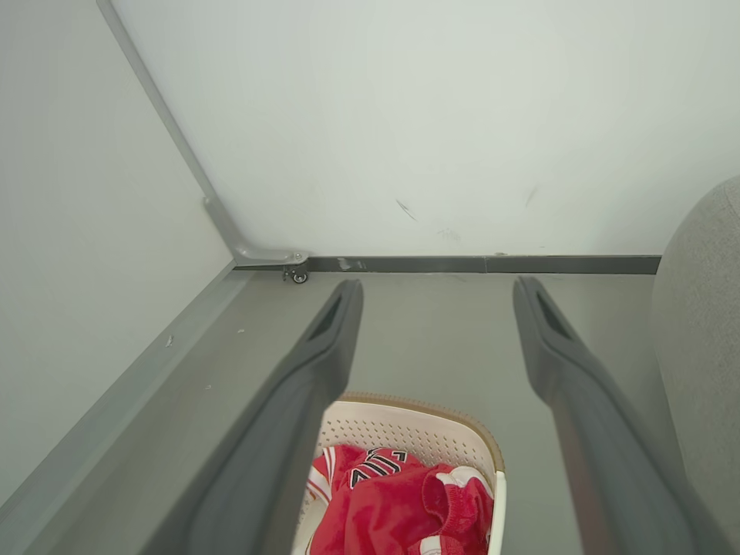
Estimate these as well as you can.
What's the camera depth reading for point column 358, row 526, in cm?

Point column 358, row 526 sits about 41.1 centimetres away.

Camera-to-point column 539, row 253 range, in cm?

Looks like 78.1 centimetres.

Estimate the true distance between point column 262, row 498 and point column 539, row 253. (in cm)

My estimate is 81.8 centimetres.

